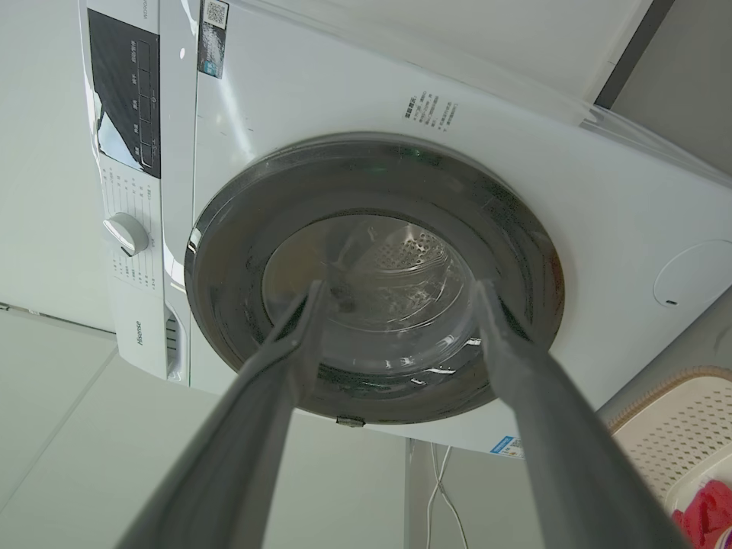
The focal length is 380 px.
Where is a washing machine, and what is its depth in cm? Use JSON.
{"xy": [309, 161], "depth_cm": 36.6}
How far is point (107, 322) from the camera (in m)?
1.311
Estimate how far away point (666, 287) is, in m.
0.503
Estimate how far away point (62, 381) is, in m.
1.106
